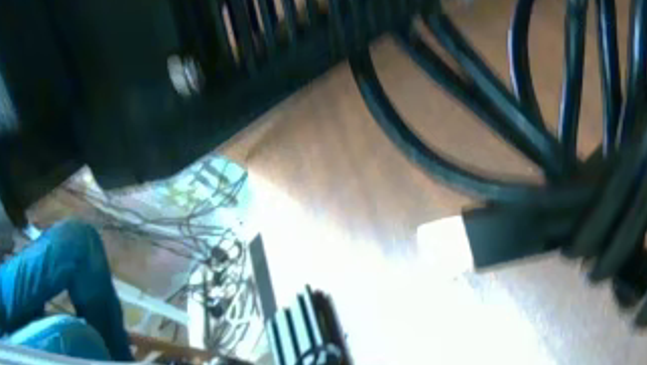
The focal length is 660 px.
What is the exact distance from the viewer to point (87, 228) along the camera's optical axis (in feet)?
6.21

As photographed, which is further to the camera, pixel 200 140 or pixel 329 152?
pixel 329 152

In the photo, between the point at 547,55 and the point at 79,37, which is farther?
the point at 547,55

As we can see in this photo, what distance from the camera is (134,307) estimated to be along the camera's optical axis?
8.824 feet

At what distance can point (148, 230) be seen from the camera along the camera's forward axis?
2.74 meters

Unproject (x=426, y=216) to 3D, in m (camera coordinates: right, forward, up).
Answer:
(0.090, 0.566, -0.030)

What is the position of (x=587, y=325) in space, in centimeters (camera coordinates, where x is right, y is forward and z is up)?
(16.5, 39.0, -8.9)

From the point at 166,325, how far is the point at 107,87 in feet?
8.89

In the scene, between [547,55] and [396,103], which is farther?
[396,103]

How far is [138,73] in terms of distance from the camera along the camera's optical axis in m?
0.13

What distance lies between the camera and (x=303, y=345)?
56.7 cm

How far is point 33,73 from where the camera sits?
117mm

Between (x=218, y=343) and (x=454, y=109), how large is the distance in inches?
77.49

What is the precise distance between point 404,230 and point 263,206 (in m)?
0.28

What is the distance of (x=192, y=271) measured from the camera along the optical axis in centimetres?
284.7

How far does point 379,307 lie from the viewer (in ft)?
1.81

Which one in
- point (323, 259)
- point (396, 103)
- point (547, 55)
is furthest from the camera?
point (396, 103)

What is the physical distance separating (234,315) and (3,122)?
2365 mm

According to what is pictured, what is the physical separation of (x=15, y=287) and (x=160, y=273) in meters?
1.11

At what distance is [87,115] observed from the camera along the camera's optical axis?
0.13 meters

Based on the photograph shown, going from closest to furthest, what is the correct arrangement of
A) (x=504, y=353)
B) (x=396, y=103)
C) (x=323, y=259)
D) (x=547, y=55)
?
(x=504, y=353) < (x=547, y=55) < (x=323, y=259) < (x=396, y=103)

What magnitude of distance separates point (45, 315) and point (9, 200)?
1854 millimetres

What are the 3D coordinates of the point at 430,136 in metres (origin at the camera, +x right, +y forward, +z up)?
(0.102, 0.624, 0.043)
